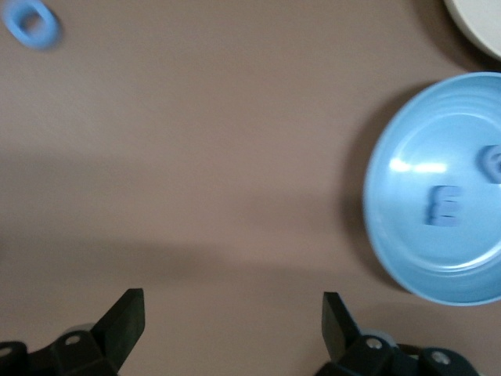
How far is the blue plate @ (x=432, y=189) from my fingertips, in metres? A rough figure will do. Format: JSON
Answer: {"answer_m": 0.21}
